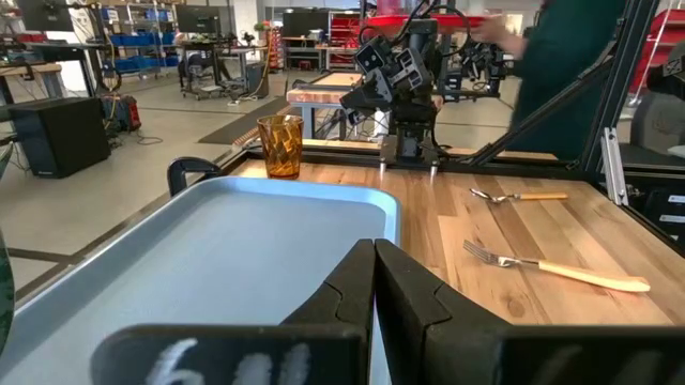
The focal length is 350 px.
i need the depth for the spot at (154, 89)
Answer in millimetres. around 6077 mm
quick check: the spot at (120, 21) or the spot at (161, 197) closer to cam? the spot at (161, 197)
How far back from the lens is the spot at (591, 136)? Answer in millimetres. around 671 mm
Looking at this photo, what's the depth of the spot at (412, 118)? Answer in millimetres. around 699 mm
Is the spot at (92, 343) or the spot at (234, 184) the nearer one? the spot at (92, 343)
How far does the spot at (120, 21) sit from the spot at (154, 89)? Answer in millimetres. around 1510 mm
